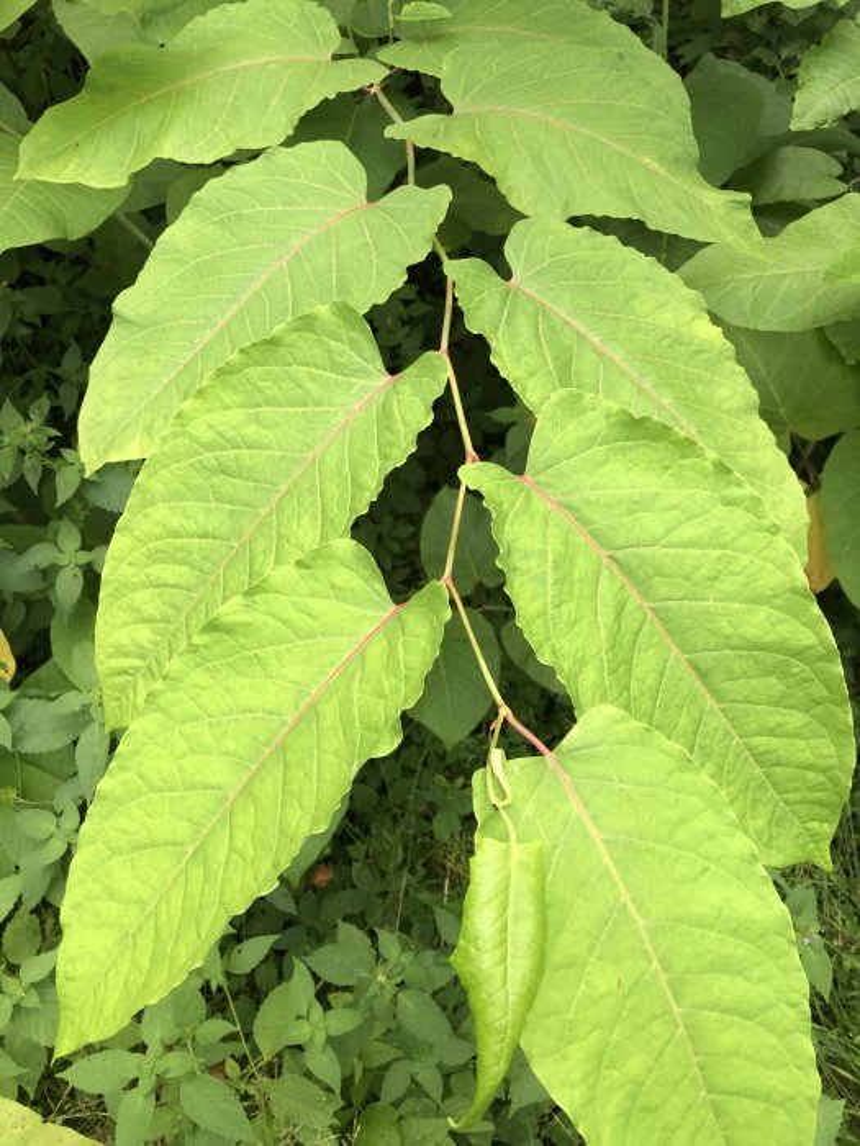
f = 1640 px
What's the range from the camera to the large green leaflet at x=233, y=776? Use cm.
69.1
